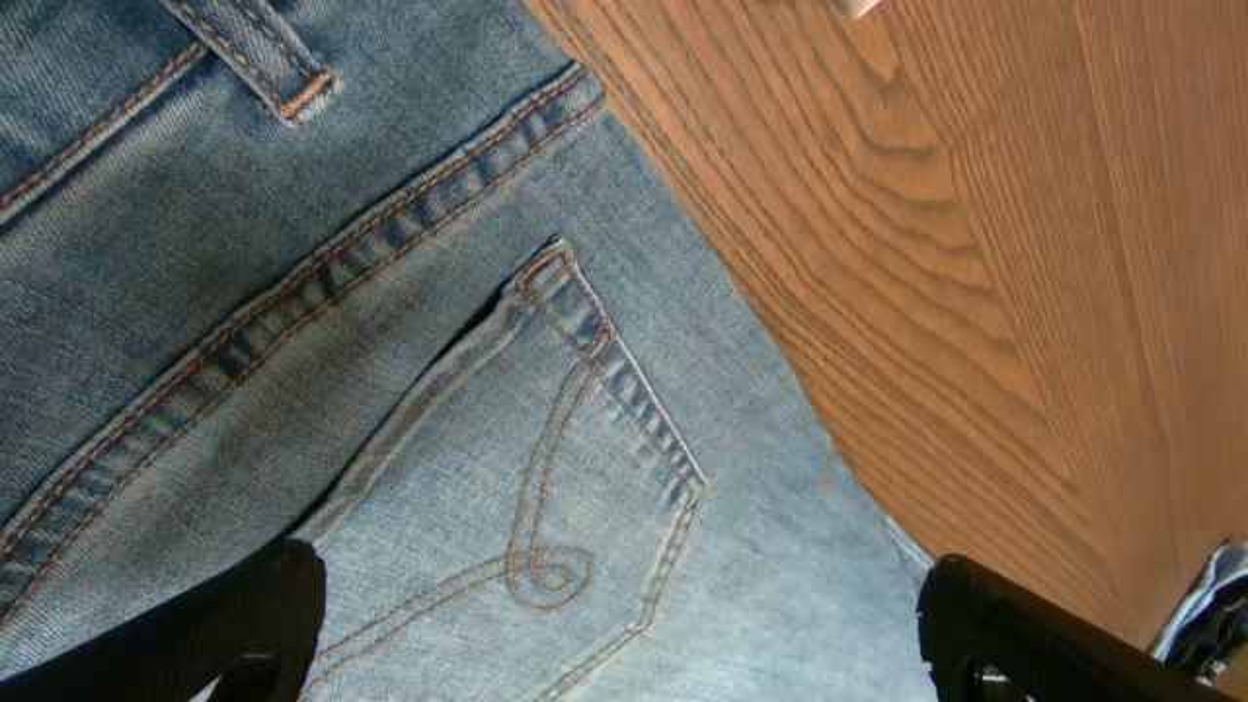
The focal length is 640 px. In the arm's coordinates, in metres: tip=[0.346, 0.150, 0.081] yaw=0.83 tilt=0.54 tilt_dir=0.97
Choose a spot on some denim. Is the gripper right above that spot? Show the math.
Denim: at (383, 338)
Spot straight below the gripper: (446, 367)
Offset right in the image: about -0.015 m
Offset up in the image: about 0.011 m
Image right, in the arm's axes = (cos(yaw), sin(yaw)) = (cos(0.83), sin(0.83)) = (0.675, 0.738)
Image up, in the arm's axes = (-sin(yaw), cos(yaw)) = (-0.738, 0.675)
Move = offset right * image right + offset up * image up = -0.015 * (0.675, 0.738) + 0.011 * (-0.738, 0.675) = (-0.018, -0.004) m
New position = tip + move = (0.346, 0.150) + (-0.018, -0.004) = (0.328, 0.146) m
Distance to move = sqrt((-0.018)^2 + (-0.004)^2) = 0.018 m
Lined up (within 0.02 m)? 0.018 < 0.02, so yes
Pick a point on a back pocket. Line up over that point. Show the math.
Back pocket: at (496, 527)
Spot straight below the gripper: (446, 367)
Offset right in the image: about 0.011 m
Offset up in the image: about -0.056 m
Image right, in the arm's axes = (cos(yaw), sin(yaw)) = (cos(0.83), sin(0.83)) = (0.675, 0.738)
Image up, in the arm's axes = (-sin(yaw), cos(yaw)) = (-0.738, 0.675)
Move = offset right * image right + offset up * image up = 0.011 * (0.675, 0.738) + (-0.056) * (-0.738, 0.675) = (0.049, -0.030) m
New position = tip + move = (0.346, 0.150) + (0.049, -0.030) = (0.395, 0.120) m
Distance to move = sqrt(0.049^2 + (-0.030)^2) = 0.057 m
Lined up before the move (within 0.02 m)? 0.057 >= 0.02, so no
